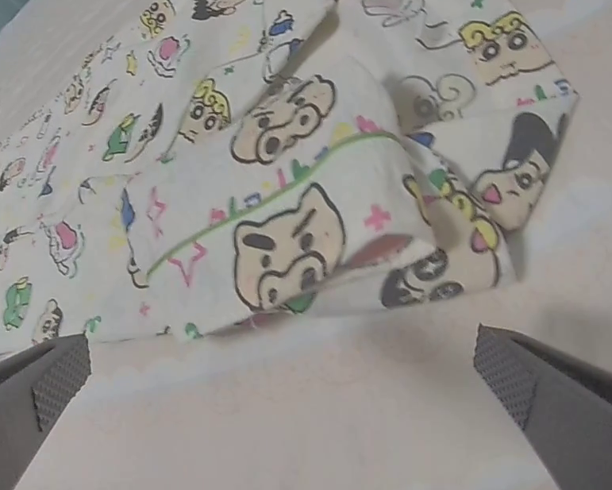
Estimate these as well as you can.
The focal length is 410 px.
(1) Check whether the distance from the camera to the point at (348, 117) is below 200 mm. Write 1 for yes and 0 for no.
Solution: 1
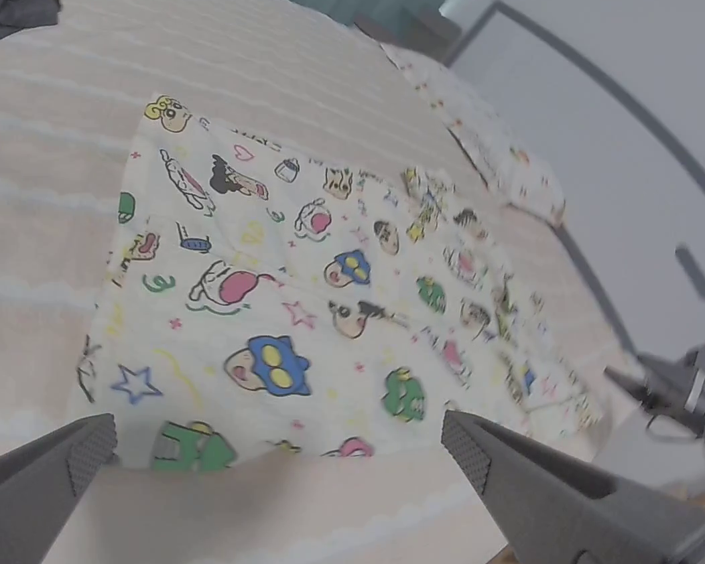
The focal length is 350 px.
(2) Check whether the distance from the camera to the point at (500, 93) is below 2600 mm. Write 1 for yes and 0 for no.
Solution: 1
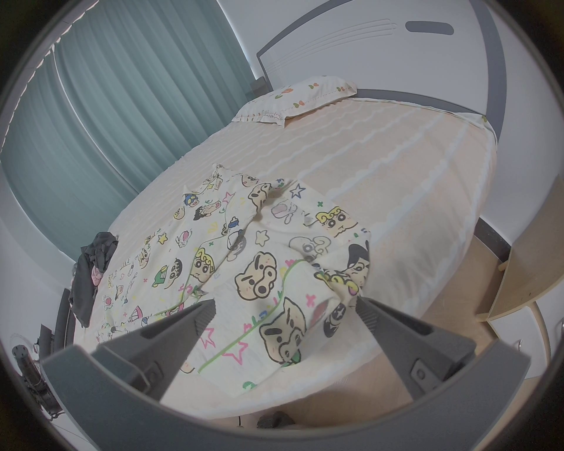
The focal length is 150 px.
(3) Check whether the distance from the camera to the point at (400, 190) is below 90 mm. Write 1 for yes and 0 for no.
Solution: 0
